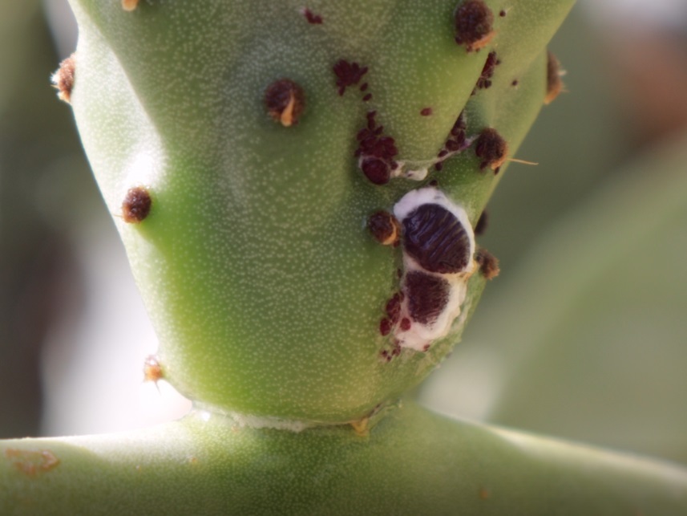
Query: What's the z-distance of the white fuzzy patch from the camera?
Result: about 77 mm
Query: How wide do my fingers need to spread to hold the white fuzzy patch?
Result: about 4 mm
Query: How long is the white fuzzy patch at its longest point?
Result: about 10 mm
